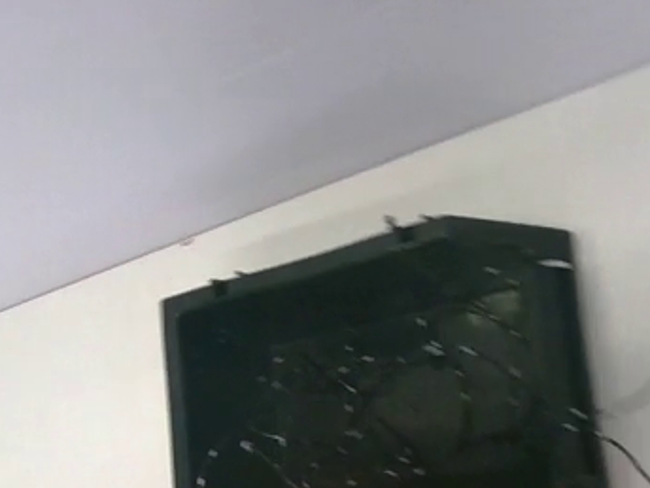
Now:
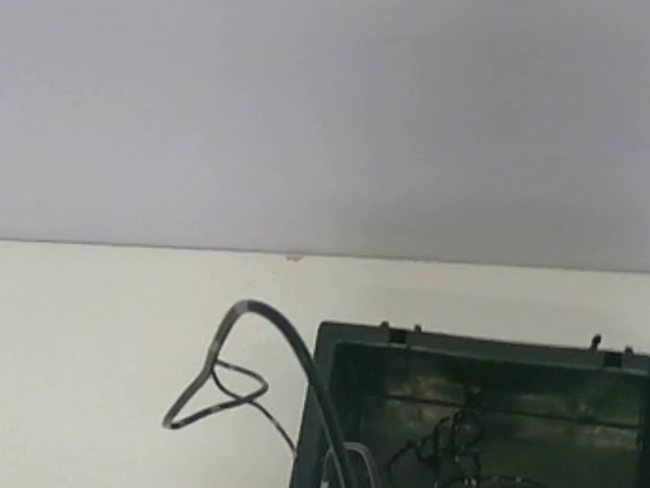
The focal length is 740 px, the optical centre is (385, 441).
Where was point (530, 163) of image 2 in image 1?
[277, 74]
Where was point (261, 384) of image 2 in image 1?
hidden
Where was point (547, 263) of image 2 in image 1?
[394, 153]
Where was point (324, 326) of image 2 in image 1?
[166, 303]
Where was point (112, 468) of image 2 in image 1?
[103, 481]
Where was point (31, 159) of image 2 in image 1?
out of view
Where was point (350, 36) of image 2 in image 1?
[23, 47]
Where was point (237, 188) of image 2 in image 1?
[85, 206]
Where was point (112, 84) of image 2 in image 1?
out of view
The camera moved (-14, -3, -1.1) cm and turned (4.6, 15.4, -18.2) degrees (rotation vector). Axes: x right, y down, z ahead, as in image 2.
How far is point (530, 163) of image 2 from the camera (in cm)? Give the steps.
Match in image 1: (277, 74)
Lens distortion: small
With the camera's turn undone = (277, 74) rotated by (-4.6, -15.4, 18.2) degrees = (190, 80)
Shift in x = 190 - 530 = -340 px
Pixels from centre = 190 - 385 = -195 px
Depth = (focal length * move right - pixels from centre * move ahead) / shift = (740 * (-14) - (-195) * (-1.1)) / (-340) = (-10360 - 214.5) / (-340) = -10574.5 / (-340) = 31.1 cm
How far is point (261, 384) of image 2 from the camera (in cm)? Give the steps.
Match in image 1: hidden, so can't triangulate
Estimated depth: about 39.9 cm
